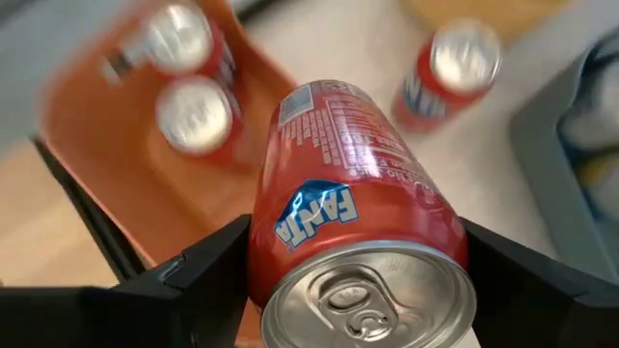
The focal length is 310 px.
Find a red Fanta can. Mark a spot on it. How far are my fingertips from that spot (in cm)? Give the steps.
Where the fingertips would meet: pixel (341, 232), depth ≈ 11.0 cm
Red Fanta can: pixel (353, 193), depth ≈ 7.6 cm
Ahead = object depth - fingertip depth = 7.6 - 11.0 = -3.4 cm
Right of the fingertips ≈ 0.0 cm
Down from the fingertips ≈ -1.5 cm
Straight-line distance = √(ahead² + right² + down²) = √((-3.4)² + 0.0² + (-1.5)²) = 3.7 cm
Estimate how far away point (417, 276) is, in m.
0.075
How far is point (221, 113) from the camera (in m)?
0.240
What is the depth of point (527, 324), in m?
0.066
